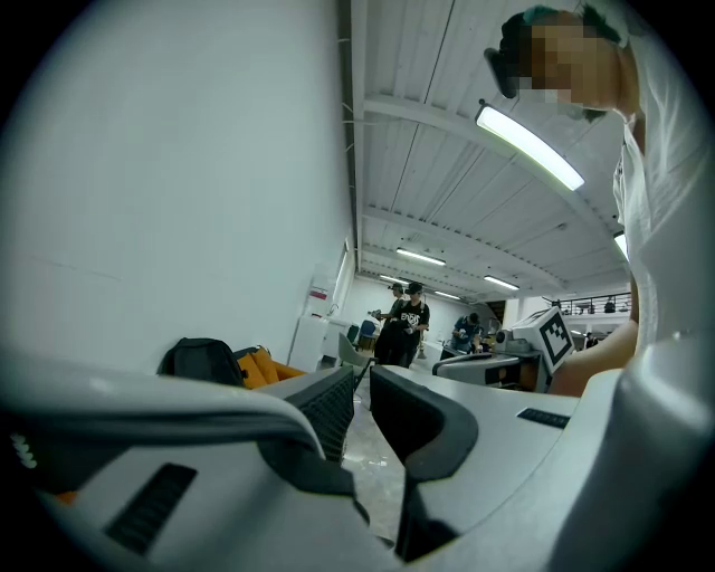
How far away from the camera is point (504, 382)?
0.141 m

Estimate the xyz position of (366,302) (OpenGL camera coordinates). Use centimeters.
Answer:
(20.6, -42.1, -408.3)

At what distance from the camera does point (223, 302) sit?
0.627 meters

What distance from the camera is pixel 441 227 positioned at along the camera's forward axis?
2860mm

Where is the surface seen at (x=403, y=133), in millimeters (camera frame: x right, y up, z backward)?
(481, 1614, -1405)

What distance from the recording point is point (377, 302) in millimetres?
4089

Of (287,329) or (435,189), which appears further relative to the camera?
(435,189)

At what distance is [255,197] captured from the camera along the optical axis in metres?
0.655

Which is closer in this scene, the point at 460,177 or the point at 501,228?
the point at 460,177

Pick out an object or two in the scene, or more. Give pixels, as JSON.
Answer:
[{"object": "backpack", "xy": [201, 361]}]

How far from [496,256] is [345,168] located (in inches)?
126.97

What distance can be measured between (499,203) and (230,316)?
309.1 cm

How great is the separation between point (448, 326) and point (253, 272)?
4.436 meters

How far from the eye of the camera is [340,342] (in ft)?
5.446

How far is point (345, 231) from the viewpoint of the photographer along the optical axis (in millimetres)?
2914

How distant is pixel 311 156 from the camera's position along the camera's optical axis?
3.320 feet

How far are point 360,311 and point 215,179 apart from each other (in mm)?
3801
